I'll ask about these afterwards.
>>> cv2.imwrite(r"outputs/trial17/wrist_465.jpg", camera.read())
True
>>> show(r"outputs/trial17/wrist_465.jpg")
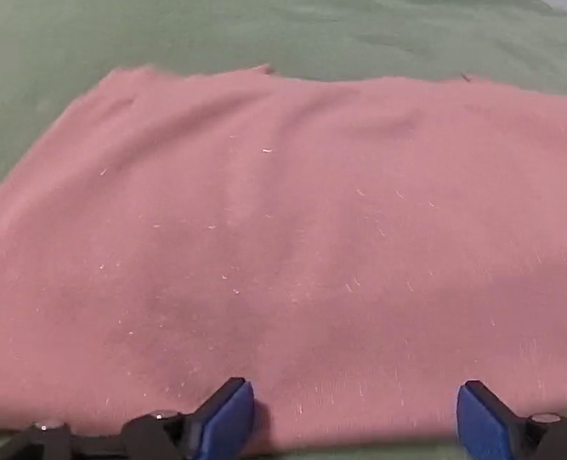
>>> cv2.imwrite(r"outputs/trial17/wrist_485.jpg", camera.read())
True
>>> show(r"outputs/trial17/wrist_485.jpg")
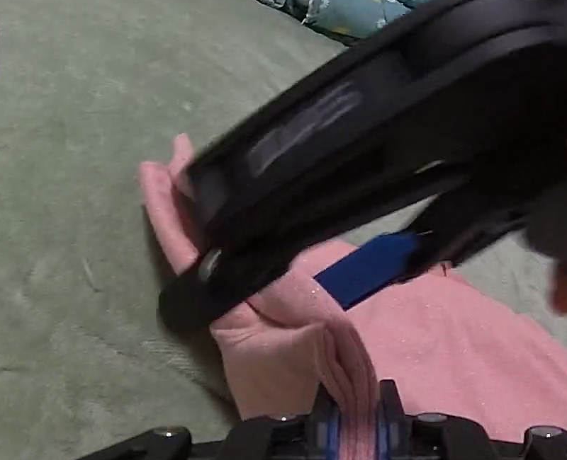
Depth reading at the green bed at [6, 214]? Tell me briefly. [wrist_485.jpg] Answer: Approximately 27.9cm.
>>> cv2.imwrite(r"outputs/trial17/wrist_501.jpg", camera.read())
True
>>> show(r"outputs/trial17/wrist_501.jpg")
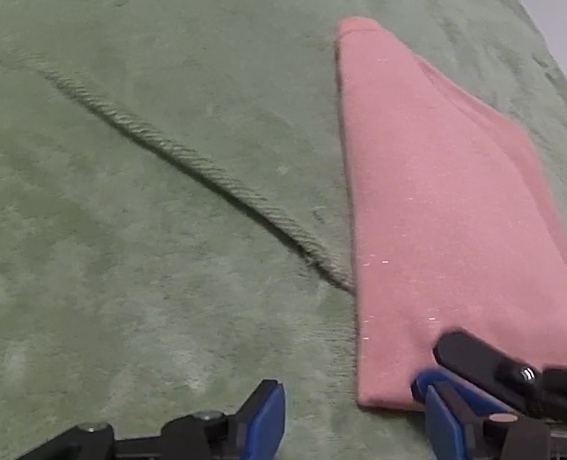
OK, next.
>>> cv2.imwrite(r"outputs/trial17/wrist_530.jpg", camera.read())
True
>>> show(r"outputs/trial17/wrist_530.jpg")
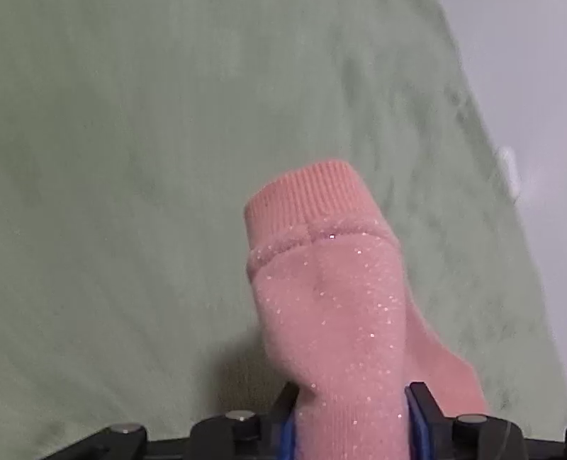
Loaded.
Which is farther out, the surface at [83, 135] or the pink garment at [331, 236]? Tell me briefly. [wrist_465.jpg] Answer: The surface at [83, 135] is farther.
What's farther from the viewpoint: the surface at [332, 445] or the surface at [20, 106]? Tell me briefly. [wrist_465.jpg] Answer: The surface at [20, 106] lies farther out.
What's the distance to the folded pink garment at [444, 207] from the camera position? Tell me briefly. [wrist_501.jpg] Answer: Its depth is about 30.3cm.
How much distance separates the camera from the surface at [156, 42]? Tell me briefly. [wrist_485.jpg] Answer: That's 59.0cm.
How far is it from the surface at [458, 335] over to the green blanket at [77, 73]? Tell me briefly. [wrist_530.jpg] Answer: They're about 36.0cm apart.
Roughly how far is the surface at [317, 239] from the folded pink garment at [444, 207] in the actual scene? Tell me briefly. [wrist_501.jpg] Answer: approx 8.4cm
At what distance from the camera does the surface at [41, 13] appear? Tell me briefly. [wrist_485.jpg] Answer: Around 50.3cm.
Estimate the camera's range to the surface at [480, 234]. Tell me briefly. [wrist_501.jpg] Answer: I'd estimate 30.6cm.
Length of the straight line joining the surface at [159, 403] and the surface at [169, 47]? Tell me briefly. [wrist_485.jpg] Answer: approx 48.0cm
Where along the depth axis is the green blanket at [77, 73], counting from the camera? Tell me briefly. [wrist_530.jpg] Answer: Roughly 24.8cm from the viewpoint.
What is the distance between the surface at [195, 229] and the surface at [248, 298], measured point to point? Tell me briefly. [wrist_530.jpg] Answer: Around 4.6cm, point to point.
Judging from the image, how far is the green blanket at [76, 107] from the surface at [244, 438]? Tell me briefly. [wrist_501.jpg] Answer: I'd say 20.0cm.
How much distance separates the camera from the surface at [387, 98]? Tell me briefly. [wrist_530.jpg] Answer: I'd say 52.3cm.
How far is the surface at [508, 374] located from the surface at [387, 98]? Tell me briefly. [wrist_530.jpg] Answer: 30.7cm or so.
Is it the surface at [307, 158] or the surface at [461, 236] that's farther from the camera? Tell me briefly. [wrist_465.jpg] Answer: The surface at [307, 158].
